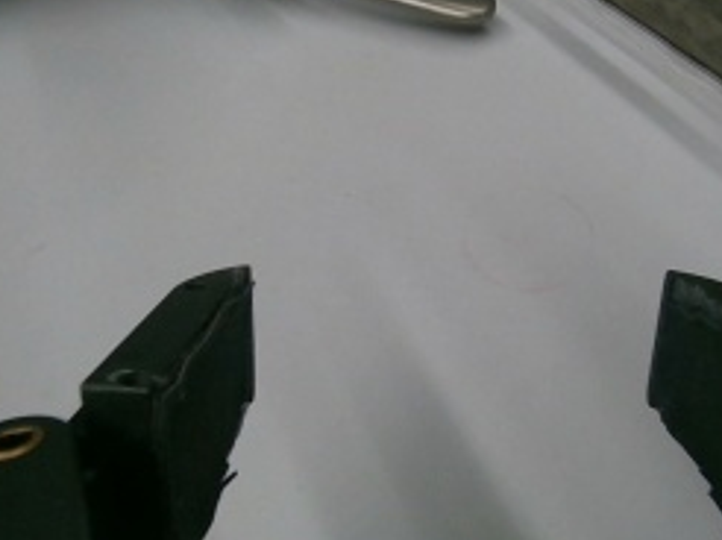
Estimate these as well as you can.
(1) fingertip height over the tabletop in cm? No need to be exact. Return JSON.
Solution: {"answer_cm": 6}
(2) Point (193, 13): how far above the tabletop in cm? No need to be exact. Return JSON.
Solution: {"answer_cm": 0}
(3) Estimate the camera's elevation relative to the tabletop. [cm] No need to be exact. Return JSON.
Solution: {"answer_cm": 16}
